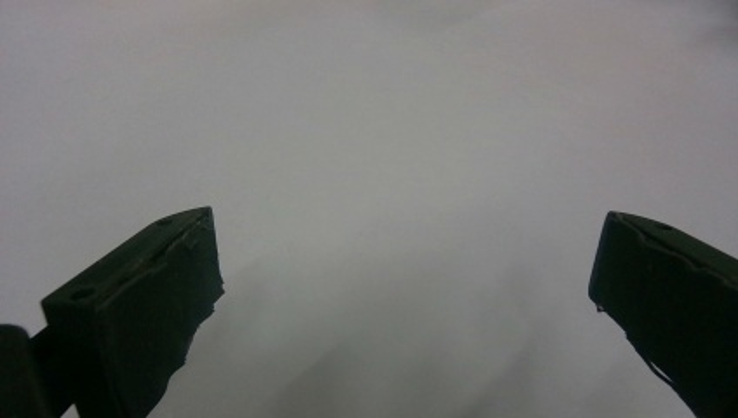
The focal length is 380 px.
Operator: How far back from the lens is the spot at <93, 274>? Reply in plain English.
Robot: 2.5 in or so.
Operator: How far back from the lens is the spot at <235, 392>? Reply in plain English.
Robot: 4.6 in or so.
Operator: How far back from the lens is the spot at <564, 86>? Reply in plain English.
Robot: 9.3 in or so.
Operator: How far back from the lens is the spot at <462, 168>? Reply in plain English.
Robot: 7.3 in or so.
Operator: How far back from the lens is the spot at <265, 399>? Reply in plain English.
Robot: 4.6 in or so.
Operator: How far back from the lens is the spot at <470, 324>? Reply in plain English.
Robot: 5.3 in or so.
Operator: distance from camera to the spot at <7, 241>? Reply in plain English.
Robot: Its depth is about 5.9 in.
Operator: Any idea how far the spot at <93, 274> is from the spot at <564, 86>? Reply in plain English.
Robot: Roughly 10.1 in.
